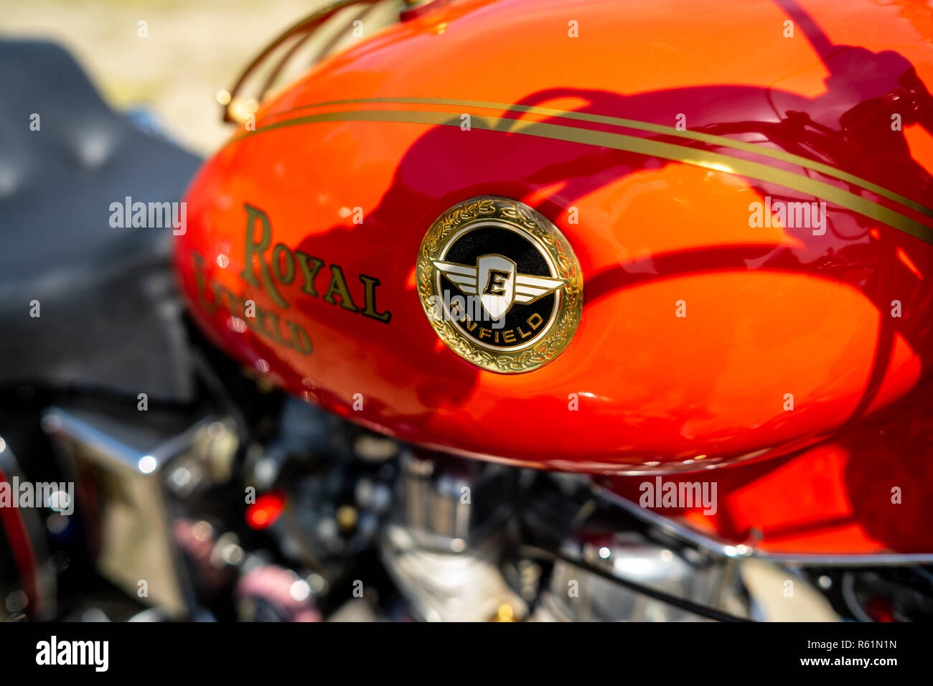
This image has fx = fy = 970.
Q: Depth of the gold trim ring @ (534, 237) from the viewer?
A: Roughly 0.431 m
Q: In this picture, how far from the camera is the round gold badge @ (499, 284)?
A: Roughly 0.441 m
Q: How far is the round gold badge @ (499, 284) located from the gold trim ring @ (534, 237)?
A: Roughly 0.027 m
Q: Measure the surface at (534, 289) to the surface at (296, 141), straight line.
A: Roughly 0.163 m
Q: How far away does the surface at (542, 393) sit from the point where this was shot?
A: Roughly 0.460 m
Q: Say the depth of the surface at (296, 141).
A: Roughly 0.512 m
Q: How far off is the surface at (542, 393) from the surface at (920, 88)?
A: Roughly 0.215 m
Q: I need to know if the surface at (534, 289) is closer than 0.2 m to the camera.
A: No
